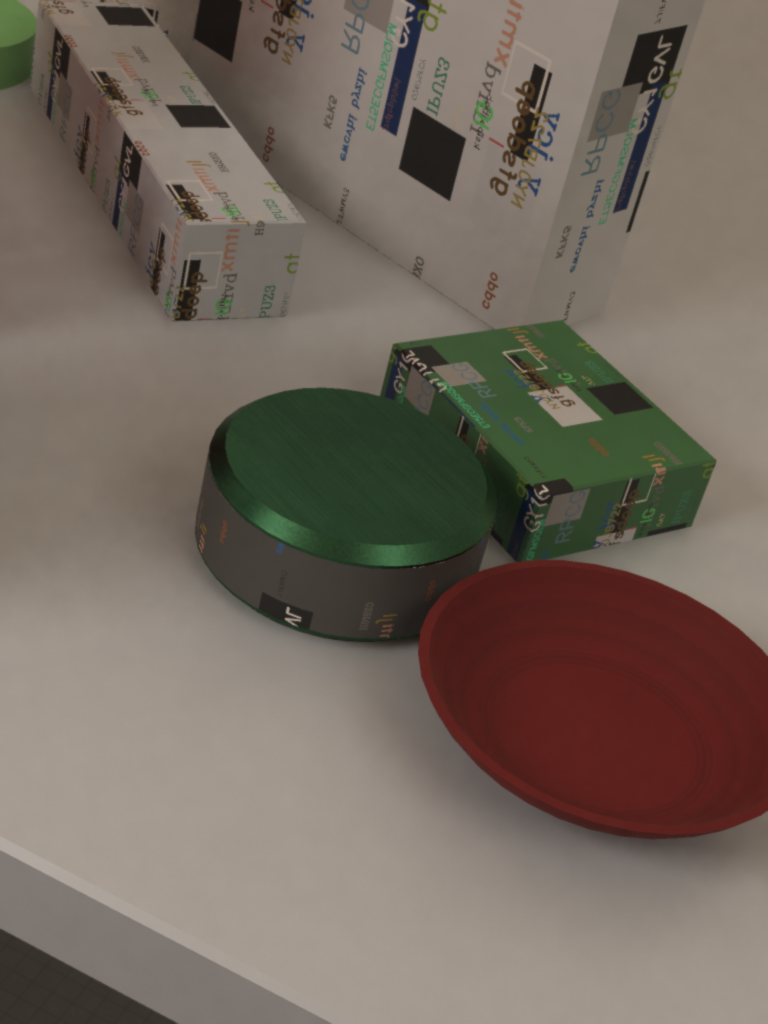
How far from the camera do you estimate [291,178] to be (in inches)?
28.75

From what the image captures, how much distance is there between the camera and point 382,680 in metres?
0.506

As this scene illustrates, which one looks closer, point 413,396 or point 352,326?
point 413,396

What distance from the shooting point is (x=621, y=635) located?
1.736 ft

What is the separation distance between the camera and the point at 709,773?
0.495 meters

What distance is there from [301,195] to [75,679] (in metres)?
0.306

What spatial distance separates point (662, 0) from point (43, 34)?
26.2 centimetres

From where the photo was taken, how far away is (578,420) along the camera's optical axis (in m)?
0.584

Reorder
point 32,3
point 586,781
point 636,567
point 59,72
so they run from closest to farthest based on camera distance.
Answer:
1. point 586,781
2. point 636,567
3. point 59,72
4. point 32,3

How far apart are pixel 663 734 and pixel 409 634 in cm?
7.6

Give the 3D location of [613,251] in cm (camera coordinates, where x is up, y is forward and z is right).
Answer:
(9.8, 68.6, 8.6)

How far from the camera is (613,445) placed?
576mm

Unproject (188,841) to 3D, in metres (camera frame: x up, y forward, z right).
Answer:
(-0.080, 0.443, -0.047)

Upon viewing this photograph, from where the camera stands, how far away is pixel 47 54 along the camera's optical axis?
0.734 meters

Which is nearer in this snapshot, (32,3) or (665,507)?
(665,507)

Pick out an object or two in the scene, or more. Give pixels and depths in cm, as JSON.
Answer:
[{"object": "can", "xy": [341, 512], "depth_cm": 50.5}]

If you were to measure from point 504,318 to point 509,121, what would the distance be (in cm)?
7.3

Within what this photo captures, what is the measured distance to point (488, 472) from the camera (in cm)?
54.4
